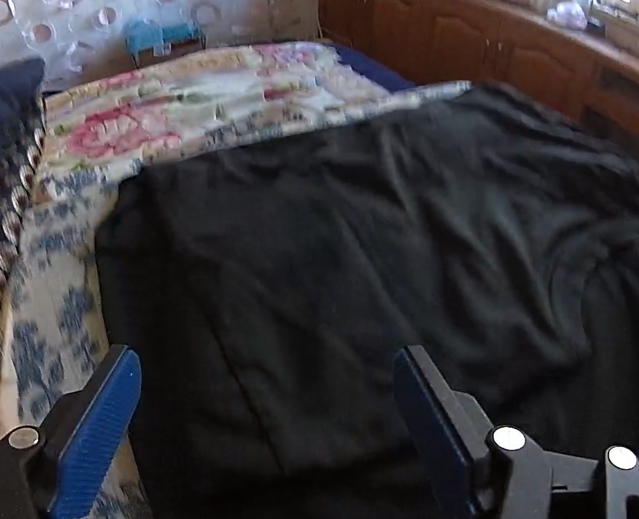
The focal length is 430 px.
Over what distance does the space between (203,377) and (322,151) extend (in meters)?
0.191

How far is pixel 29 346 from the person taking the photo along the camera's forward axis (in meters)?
0.193

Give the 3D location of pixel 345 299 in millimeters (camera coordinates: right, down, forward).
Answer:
(14, 21, 229)

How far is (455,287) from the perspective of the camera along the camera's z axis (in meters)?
0.243

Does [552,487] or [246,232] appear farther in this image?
[246,232]

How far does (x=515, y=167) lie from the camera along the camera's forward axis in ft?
1.088

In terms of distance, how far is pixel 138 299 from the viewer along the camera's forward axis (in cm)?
22.1

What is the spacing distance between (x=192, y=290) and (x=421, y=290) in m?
0.128

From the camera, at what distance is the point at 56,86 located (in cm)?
157.4

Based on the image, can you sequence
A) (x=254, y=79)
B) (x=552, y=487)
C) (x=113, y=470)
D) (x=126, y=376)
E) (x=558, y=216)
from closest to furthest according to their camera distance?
(x=552, y=487), (x=126, y=376), (x=113, y=470), (x=558, y=216), (x=254, y=79)

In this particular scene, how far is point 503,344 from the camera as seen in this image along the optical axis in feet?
0.709

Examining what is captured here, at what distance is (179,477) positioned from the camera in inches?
6.18

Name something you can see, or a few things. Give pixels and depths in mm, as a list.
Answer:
- floral bed [206, 106]: 991 mm

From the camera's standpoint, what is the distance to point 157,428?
0.172 metres

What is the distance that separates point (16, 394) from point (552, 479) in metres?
0.225

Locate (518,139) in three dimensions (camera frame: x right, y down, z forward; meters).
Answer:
(0.190, -0.110, 0.359)

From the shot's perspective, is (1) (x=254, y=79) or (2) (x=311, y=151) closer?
(2) (x=311, y=151)

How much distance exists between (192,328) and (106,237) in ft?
0.342
